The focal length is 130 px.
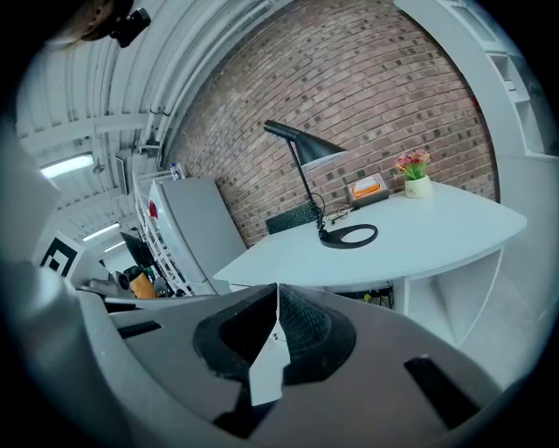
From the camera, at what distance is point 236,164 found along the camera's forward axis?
1.040 metres

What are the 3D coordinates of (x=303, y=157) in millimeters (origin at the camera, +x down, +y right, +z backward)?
(-198, 70, -381)

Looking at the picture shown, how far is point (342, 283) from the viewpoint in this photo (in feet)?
0.867

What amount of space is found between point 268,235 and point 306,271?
2.349ft

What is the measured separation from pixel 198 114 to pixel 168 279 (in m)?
2.277

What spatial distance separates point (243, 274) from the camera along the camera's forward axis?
552 millimetres

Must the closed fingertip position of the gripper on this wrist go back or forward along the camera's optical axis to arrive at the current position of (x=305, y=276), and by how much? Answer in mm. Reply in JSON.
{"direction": "forward", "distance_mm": 245}

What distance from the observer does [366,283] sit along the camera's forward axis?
0.762 ft

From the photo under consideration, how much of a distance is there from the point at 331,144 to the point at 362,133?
0.463m

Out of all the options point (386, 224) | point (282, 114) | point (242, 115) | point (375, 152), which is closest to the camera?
point (386, 224)

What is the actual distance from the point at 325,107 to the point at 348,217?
25.40 inches

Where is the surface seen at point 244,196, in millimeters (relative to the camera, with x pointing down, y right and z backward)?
(-216, -309, -1114)

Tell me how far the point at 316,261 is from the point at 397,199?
1.657ft

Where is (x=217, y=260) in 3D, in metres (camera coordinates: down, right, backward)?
(0.308, -0.498, -0.971)

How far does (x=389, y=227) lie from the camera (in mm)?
347

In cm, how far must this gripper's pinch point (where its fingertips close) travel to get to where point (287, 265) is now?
36.9

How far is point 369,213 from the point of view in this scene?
1.702 feet

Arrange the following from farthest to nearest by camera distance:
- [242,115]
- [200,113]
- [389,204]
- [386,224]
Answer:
1. [200,113]
2. [242,115]
3. [389,204]
4. [386,224]

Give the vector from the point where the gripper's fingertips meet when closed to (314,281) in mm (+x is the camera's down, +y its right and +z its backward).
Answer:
(98, 93, -206)

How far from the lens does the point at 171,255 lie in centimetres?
102.4

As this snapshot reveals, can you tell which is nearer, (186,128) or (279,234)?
(279,234)

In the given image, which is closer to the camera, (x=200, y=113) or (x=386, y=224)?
(x=386, y=224)

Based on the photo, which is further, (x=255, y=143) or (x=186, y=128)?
(x=186, y=128)

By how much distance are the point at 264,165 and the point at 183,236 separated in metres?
0.771

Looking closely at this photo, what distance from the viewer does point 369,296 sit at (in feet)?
2.478

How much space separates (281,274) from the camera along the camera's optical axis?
16.57 inches

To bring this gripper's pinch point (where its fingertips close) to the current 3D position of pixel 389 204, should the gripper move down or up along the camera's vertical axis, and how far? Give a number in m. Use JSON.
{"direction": "up", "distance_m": 0.130}
